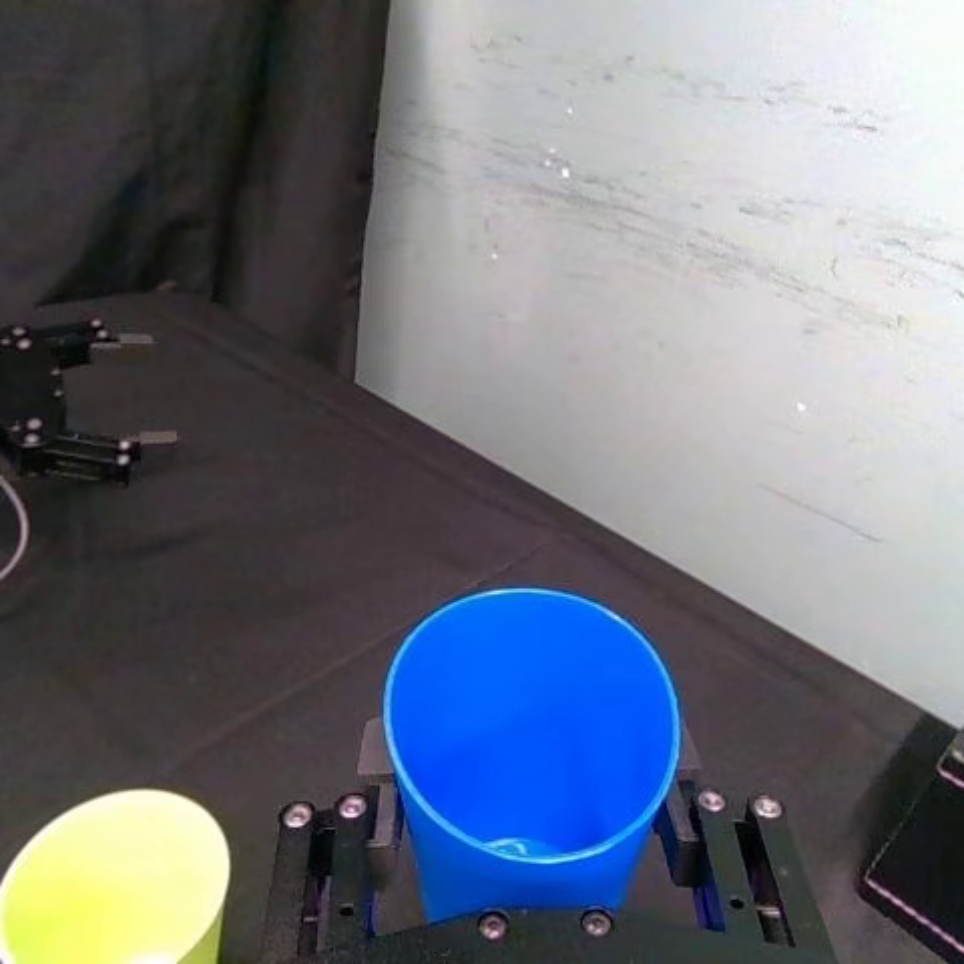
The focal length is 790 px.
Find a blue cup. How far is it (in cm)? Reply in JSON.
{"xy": [531, 703], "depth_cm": 18.2}
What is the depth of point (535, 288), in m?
0.891
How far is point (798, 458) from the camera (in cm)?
72.9
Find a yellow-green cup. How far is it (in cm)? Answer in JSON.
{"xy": [119, 882], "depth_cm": 26.4}
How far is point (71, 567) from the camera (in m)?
0.471
